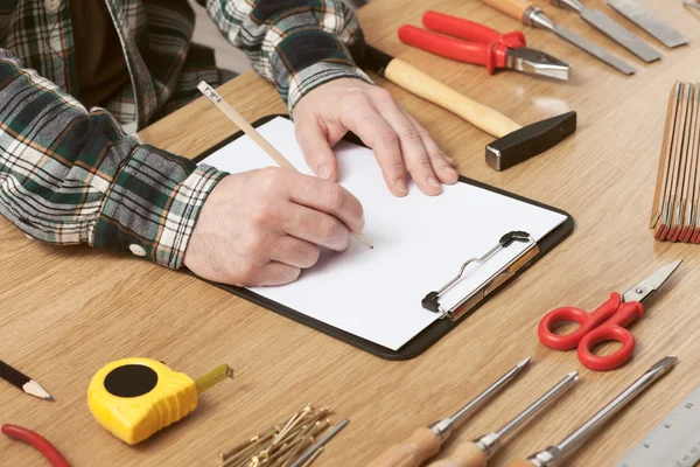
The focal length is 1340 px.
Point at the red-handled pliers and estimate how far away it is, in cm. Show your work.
Location: (481, 46)
Opposite edges: (401, 26), (568, 69)
Apparent size = √((568 - 401)² + (69 - 26)²) = 172 px
True size ≈ 17.8 cm
Distance from the camera = focal length × true size / apparent size = 1340 × 17.8 / 172 = 138.7 cm
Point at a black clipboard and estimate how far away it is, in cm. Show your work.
Location: (432, 328)
Opposite edges: (190, 272), (572, 230)
Apparent size = √((572 - 190)² + (272 - 230)²) = 384 px
True size ≈ 30.6 cm
Distance from the camera = focal length × true size / apparent size = 1340 × 30.6 / 384 = 106.8 cm
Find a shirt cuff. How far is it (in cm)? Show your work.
Location: (154, 206)
Opposite edges: (113, 249), (194, 162)
Apparent size = √((194 - 113)² + (249 - 162)²) = 119 px
True size ≈ 10.3 cm
Distance from the camera = focal length × true size / apparent size = 1340 × 10.3 / 119 = 116.0 cm
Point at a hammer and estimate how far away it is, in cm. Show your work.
Location: (477, 113)
Opposite edges: (365, 60), (552, 146)
Apparent size = √((552 - 365)² + (146 - 60)²) = 206 px
True size ≈ 19.5 cm
Distance from the camera = focal length × true size / apparent size = 1340 × 19.5 / 206 = 126.8 cm
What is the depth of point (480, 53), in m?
1.371
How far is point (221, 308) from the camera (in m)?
1.112
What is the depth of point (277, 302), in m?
1.110
